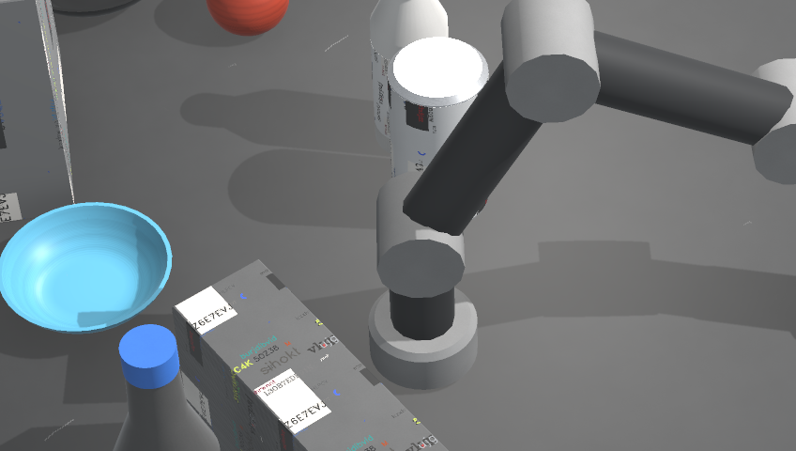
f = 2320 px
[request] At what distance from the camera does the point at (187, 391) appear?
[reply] around 4.6 feet
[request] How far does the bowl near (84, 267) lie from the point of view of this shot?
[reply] around 5.1 feet
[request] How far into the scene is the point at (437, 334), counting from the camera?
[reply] around 4.8 feet
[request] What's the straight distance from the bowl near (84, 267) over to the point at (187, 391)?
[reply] around 0.7 feet
